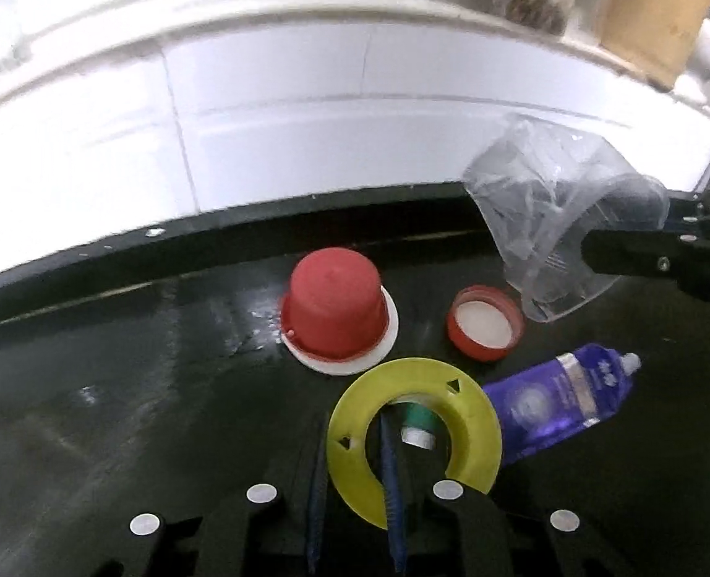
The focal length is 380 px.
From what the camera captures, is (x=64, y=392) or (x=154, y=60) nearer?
(x=154, y=60)

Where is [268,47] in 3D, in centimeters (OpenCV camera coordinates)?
(-4.7, -13.4, 17.6)

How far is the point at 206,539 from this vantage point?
2.31 inches

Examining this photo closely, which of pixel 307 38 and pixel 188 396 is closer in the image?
pixel 307 38

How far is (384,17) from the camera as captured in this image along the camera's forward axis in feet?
0.584

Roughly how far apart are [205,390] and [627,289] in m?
0.367

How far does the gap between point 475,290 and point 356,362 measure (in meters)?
0.098

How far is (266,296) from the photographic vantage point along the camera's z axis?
10.14 inches

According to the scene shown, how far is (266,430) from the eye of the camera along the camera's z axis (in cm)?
19.9

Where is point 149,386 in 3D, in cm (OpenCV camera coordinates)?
(-12.9, 5.9, 20.8)

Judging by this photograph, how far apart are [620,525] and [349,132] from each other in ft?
1.034

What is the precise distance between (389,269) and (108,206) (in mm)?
209

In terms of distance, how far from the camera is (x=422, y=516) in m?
0.073

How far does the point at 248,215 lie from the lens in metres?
0.252

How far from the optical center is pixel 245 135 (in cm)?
21.7

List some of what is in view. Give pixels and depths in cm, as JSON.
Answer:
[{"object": "dark countertop", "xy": [39, 420], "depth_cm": 18.0}]

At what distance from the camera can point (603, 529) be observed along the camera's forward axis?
164mm

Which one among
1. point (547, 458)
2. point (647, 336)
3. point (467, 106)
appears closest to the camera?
point (547, 458)
